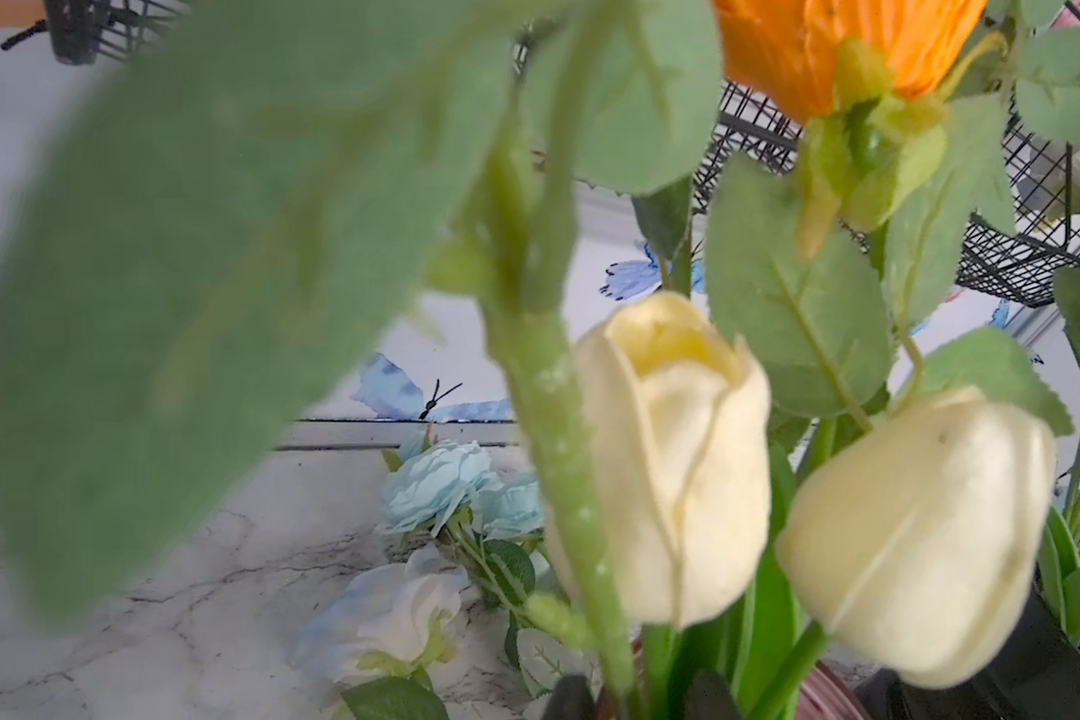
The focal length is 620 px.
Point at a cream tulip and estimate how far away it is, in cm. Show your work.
Position in the image: (906, 550)
Edge pixels: (852, 646), (1000, 403)
Span in pixels = √((1000 − 852)² + (646 − 403)²) = 285 px
Physical span ≈ 3.9 cm
Depth = focal length × physical span / span in pixels = 620 × 3.9 / 285 = 8.5 cm
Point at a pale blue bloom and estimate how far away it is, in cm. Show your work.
Position in the image: (435, 481)
Edge pixels: (406, 461), (451, 512)
Span in pixels = √((451 − 406)² + (512 − 461)²) = 68 px
Physical span ≈ 3.8 cm
Depth = focal length × physical span / span in pixels = 620 × 3.8 / 68 = 34.6 cm
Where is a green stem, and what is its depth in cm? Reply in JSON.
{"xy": [808, 649], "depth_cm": 11.5}
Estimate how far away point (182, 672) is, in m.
0.293
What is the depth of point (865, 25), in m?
0.109
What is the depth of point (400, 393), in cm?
46.9
